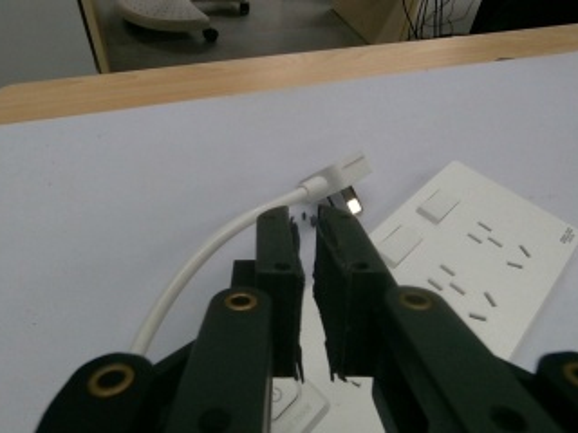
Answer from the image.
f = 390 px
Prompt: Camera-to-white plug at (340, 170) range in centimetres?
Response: 22.9 centimetres.

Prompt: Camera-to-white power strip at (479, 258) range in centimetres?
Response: 21.4 centimetres.

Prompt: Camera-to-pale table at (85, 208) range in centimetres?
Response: 23.8 centimetres.

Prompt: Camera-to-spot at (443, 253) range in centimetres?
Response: 21.4 centimetres.

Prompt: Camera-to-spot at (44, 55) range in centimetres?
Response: 119.4 centimetres.

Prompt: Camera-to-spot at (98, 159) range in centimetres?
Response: 26.7 centimetres.

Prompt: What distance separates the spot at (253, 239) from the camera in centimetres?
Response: 23.6 centimetres.

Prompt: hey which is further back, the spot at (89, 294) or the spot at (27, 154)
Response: The spot at (27, 154).

